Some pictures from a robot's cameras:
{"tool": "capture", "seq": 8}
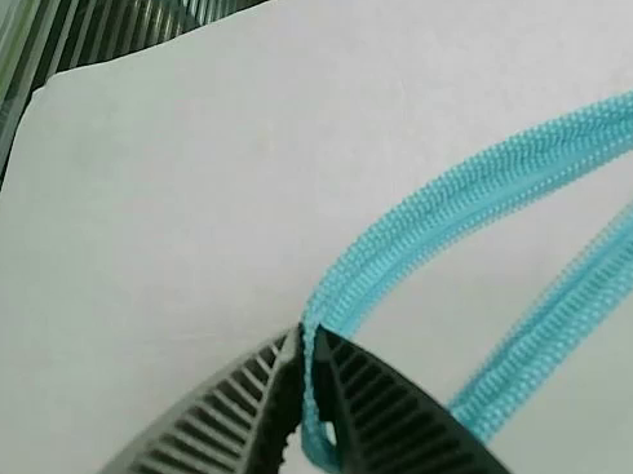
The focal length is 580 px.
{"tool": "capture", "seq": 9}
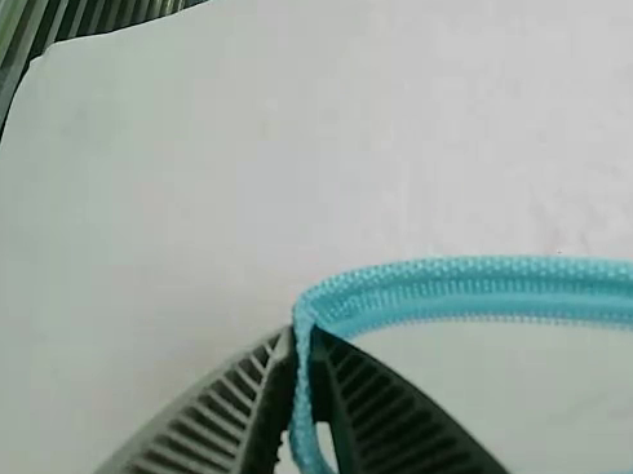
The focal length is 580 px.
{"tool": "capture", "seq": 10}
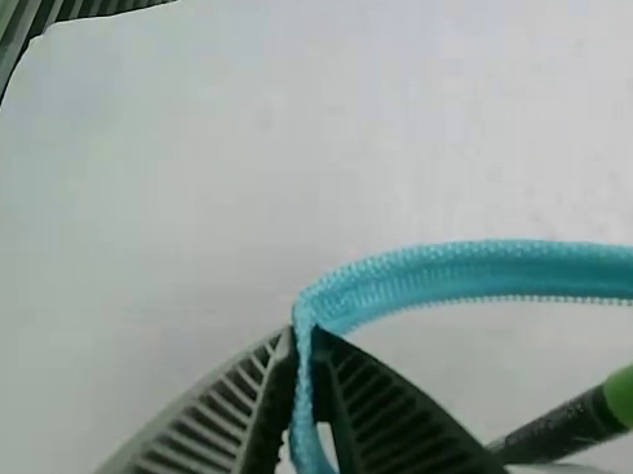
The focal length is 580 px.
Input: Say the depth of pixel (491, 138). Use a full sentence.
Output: The range from the camera to pixel (491, 138) is 29.2 cm.
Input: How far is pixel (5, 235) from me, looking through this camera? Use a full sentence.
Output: Looking through the camera, pixel (5, 235) is about 39.5 cm away.
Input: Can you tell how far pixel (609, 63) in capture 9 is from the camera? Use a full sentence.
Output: The depth of pixel (609, 63) in capture 9 is 27.6 cm.
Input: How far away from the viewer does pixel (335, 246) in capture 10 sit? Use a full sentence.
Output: In camera coordinates, pixel (335, 246) in capture 10 has a depth of 30.5 cm.
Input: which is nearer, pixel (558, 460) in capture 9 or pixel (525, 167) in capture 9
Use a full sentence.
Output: Of pixel (558, 460) in capture 9 and pixel (525, 167) in capture 9, the lower depth value goes to pixel (558, 460) in capture 9.
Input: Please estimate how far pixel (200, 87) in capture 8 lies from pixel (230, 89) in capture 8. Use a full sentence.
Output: Measured in 3D, the distance from pixel (200, 87) in capture 8 to pixel (230, 89) in capture 8 is 2.4 cm.
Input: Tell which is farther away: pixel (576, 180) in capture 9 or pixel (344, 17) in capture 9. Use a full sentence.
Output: Between pixel (576, 180) in capture 9 and pixel (344, 17) in capture 9, the object deeper in the scene is pixel (344, 17) in capture 9.
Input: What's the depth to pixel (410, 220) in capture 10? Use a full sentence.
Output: Pixel (410, 220) in capture 10 sits 29.4 cm from the camera.
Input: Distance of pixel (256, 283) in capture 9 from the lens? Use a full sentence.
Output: From where the picture was taken, pixel (256, 283) in capture 9 is about 31.4 cm away.
